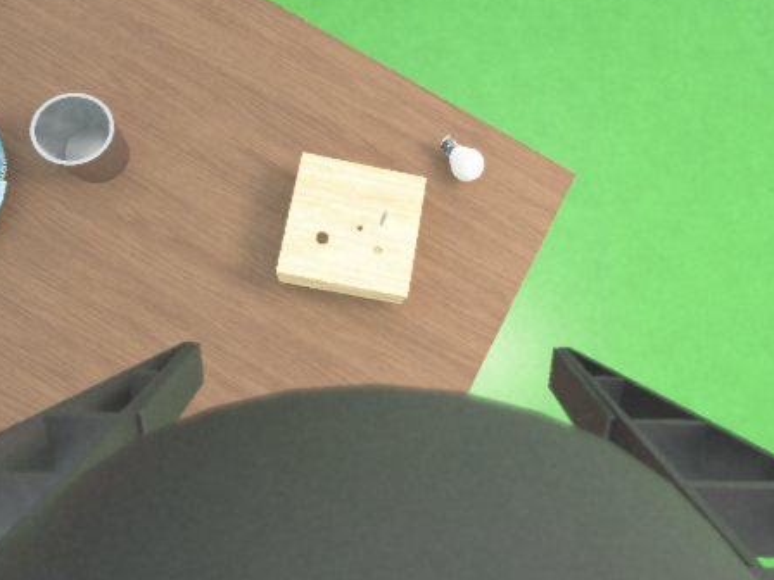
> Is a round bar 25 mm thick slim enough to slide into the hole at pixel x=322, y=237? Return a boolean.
false
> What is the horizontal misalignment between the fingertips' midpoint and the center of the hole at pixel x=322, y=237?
117 mm
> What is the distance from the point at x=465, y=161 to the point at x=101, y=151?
304 mm
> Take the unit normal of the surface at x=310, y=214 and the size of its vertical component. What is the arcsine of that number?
90 degrees
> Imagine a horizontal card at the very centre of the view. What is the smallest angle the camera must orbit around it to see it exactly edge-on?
77 degrees
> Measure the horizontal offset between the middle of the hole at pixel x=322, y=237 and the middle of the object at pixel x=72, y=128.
216 mm
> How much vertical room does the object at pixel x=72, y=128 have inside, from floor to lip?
40 mm
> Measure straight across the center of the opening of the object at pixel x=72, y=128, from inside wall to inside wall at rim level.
57 mm
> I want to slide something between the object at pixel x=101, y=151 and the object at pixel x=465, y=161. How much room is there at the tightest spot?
278 mm
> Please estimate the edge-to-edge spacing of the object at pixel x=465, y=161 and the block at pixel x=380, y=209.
35 mm
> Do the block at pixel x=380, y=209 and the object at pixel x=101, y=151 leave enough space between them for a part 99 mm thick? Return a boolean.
true
